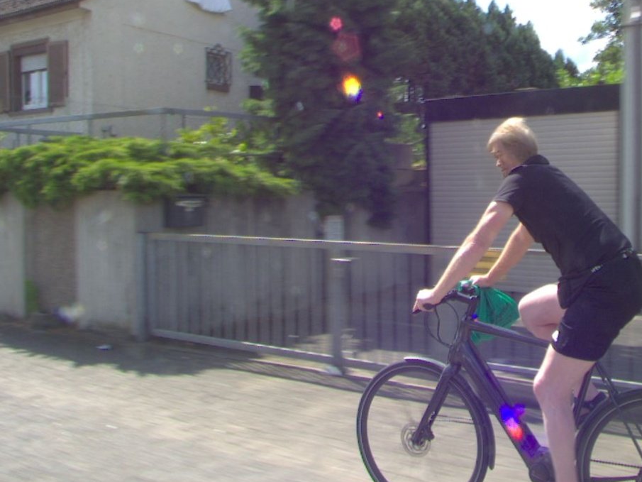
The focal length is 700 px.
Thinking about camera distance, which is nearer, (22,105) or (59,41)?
(59,41)

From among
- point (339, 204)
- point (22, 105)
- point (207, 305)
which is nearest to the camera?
point (207, 305)

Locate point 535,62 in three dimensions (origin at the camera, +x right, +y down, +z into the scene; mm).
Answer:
(6466, -5178, 20175)

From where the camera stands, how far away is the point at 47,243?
8.30m

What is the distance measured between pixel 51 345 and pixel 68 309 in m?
0.96

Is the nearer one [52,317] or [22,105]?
[52,317]

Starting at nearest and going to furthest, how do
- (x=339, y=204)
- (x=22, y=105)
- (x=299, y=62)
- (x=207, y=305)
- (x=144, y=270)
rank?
(x=144, y=270)
(x=207, y=305)
(x=299, y=62)
(x=339, y=204)
(x=22, y=105)

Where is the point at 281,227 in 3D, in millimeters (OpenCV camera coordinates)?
(-451, -160, 8611)

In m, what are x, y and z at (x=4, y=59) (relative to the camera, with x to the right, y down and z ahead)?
(-7.21, -4.05, 17.16)

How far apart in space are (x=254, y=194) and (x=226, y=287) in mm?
1032

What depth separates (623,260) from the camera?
98.9 inches

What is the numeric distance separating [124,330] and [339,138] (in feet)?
11.3

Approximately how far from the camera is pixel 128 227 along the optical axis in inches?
282

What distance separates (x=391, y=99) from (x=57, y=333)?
515 cm

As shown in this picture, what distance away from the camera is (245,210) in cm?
813

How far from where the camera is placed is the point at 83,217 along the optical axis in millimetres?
7650

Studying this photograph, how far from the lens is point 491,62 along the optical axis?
1796 cm

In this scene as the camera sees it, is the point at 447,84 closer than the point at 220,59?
Yes

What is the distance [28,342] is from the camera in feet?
23.9

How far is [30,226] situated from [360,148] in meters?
3.84

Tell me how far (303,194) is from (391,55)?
6.55 ft

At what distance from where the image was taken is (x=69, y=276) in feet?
26.3

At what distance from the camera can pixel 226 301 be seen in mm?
7988
